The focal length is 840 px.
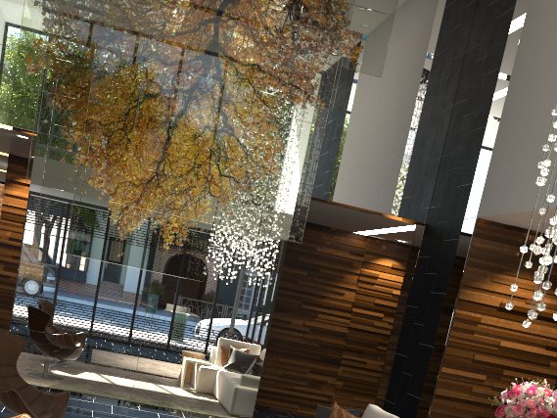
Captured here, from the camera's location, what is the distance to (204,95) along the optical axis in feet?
28.5

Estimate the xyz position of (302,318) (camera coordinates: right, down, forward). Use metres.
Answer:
(0.37, 1.58, 12.69)

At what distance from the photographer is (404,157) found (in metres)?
10.0

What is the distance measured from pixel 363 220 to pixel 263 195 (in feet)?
8.70

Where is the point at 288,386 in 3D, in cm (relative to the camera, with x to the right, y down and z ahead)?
(16, 258, 1257)

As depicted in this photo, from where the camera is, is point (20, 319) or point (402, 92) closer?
point (20, 319)

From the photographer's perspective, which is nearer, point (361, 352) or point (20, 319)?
point (20, 319)

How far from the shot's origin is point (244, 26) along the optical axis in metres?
8.80

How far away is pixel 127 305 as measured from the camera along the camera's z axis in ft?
30.6

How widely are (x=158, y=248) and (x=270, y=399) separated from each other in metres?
4.80

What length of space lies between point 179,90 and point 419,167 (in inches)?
116

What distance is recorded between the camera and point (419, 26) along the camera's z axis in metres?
10.1

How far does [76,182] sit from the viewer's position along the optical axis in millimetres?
8391

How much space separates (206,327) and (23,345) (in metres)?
2.59

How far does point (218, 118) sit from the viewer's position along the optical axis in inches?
343

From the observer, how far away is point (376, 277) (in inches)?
509

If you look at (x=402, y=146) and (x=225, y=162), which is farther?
(x=402, y=146)

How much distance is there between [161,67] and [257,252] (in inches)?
86.3

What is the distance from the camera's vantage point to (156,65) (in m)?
8.61

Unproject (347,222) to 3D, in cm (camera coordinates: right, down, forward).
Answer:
(91, 19, 1174)

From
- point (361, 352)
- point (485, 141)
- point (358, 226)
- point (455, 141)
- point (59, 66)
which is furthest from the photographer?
point (361, 352)

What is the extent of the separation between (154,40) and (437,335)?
3.96 meters

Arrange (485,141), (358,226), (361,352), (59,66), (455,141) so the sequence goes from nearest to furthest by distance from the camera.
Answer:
1. (59,66)
2. (485,141)
3. (455,141)
4. (358,226)
5. (361,352)
